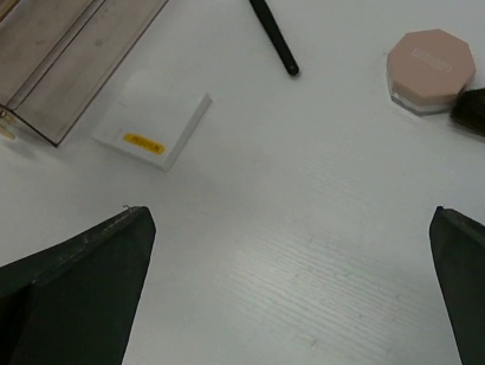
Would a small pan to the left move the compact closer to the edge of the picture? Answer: Yes
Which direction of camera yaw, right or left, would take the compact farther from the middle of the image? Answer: Left
